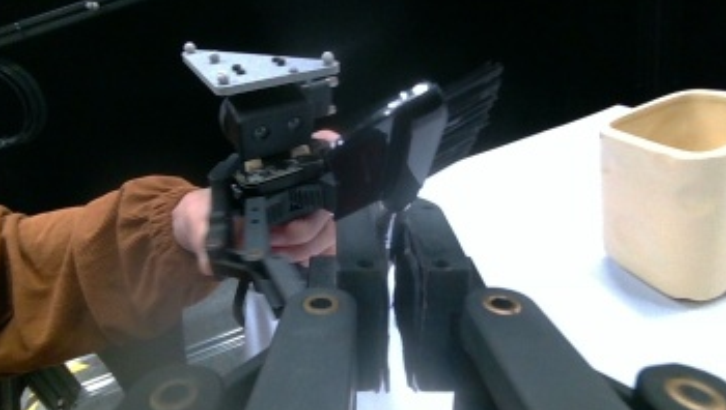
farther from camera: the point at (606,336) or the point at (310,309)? Given the point at (606,336) and the point at (310,309), the farther one from the lens is the point at (606,336).
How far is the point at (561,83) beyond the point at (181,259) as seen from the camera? The point at (561,83) sits deeper in the scene than the point at (181,259), by 65.3 centimeters.
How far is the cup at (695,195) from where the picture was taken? The z-distance from the camera to the cup at (695,195) is 25.5 centimeters.
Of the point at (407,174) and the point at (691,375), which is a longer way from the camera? Depth comparison of the point at (407,174) and the point at (691,375): the farther is the point at (407,174).
